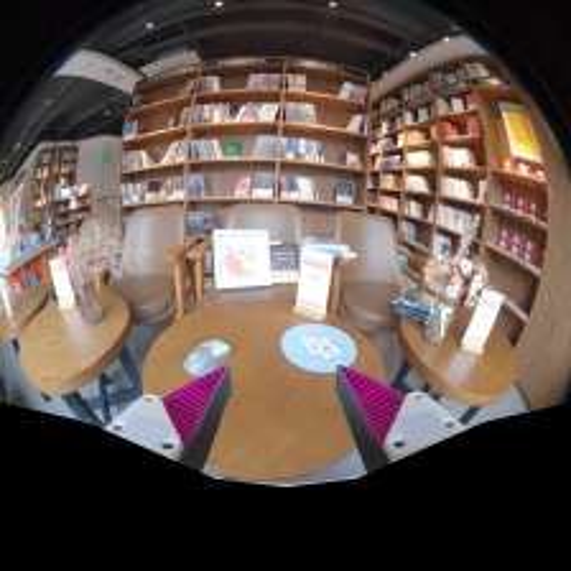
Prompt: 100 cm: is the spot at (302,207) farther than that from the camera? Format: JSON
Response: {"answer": true}

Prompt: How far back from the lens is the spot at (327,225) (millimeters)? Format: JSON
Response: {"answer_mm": 2354}

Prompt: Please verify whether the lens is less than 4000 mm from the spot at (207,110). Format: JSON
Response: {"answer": true}

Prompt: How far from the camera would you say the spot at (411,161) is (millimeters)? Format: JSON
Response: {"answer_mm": 2356}

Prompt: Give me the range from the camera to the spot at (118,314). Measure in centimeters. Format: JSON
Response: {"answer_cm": 59.2}

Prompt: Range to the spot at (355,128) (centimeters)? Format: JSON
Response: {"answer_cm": 170.6}

